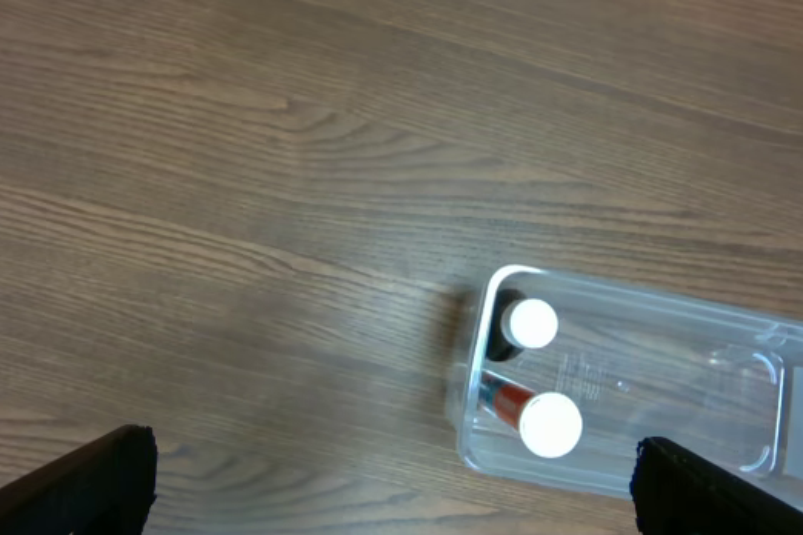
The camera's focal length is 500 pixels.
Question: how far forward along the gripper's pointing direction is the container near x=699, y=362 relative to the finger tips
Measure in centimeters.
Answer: About 28.5 cm.

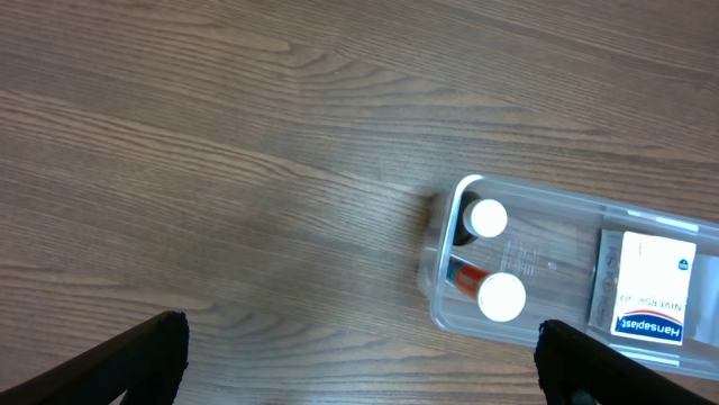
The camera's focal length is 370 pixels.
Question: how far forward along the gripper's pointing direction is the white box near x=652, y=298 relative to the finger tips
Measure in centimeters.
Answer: About 22.1 cm.

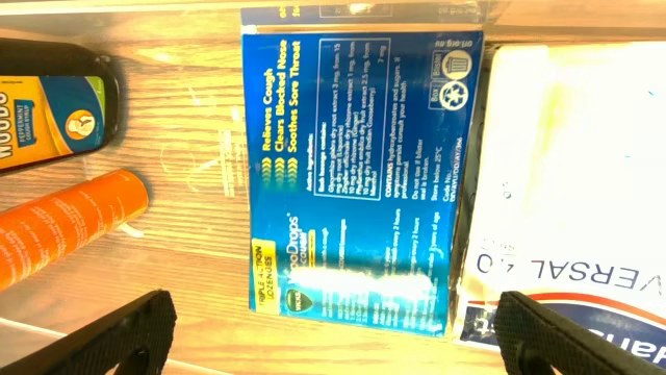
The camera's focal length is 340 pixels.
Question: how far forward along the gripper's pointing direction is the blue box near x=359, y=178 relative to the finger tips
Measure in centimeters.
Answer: About 4.0 cm.

